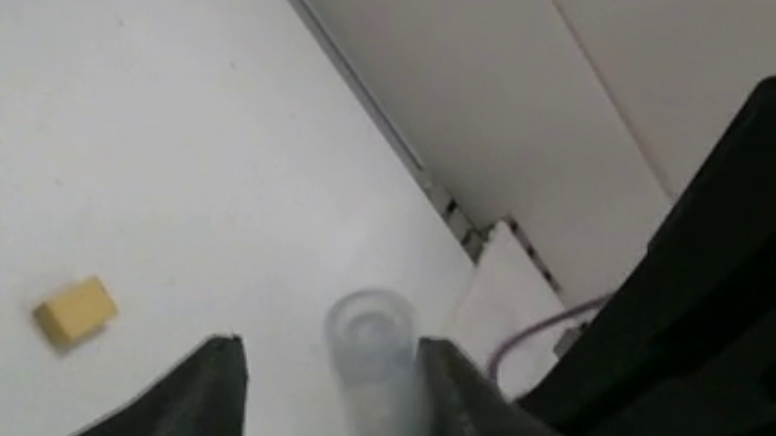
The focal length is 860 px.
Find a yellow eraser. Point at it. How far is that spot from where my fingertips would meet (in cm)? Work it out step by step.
Where the fingertips would meet: at (328, 354), depth ≈ 14.9 cm
Yellow eraser: at (73, 315), depth ≈ 38.8 cm
Ahead = object depth − fingertip depth = 38.8 − 14.9 = 23.9 cm
Right of the fingertips ≈ -12.6 cm
Down from the fingertips ≈ 0.8 cm
Straight-line distance = √(ahead² + right² + down²) = √(23.9² + (-12.6)² + 0.8²) = 27.0 cm
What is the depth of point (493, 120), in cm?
73.9
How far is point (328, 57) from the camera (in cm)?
66.8
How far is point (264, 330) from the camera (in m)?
0.495
